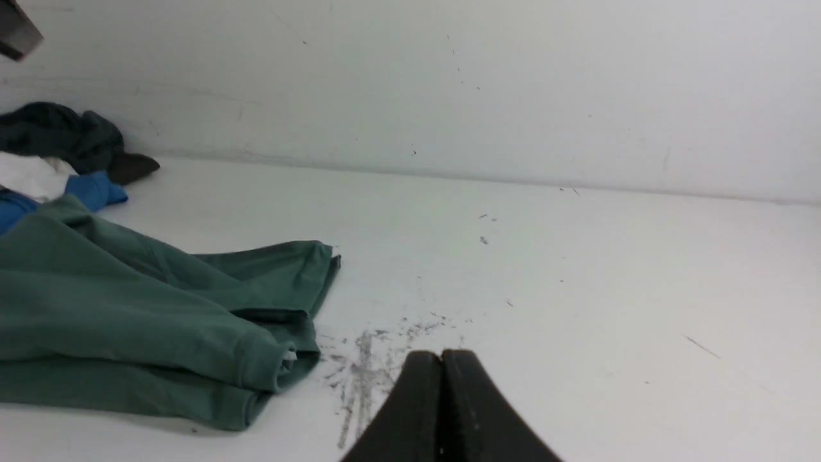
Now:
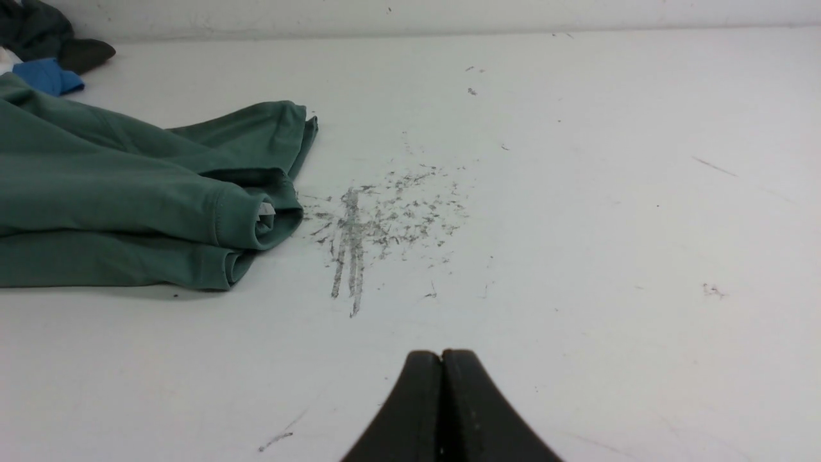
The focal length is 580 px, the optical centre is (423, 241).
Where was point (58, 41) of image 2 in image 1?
[110, 154]
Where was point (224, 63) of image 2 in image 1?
[259, 187]
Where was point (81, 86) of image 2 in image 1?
[125, 199]
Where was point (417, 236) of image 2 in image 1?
hidden
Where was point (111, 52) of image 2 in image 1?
[156, 167]
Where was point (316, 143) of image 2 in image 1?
[337, 280]
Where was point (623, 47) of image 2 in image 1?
[624, 208]
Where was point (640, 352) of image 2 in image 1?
out of view
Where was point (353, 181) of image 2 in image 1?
[368, 325]
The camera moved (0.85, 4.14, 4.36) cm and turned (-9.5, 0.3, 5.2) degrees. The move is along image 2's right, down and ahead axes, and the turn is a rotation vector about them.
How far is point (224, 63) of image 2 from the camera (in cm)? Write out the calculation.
Match in image 1: (259, 187)
Lens distortion: small
With the camera's turn undone = (259, 187) rotated by (9.5, -0.3, -5.2) degrees = (242, 103)
Parallax in y = 103 − 63 = 40 px
Pixels from centre = 103 − 241 = -138 px
Depth = (focal length × move down − pixels from centre × move ahead) ÷ parallax = (580 × 4.14 − (-138) × 4.36) ÷ 40 = (2401.2 − (-601.68)) ÷ 40 = 3002.88 ÷ 40 = 75.1 cm
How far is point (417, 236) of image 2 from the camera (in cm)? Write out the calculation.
Match in image 1: hidden, so can't triangulate
Depth ≈ 40.3 cm
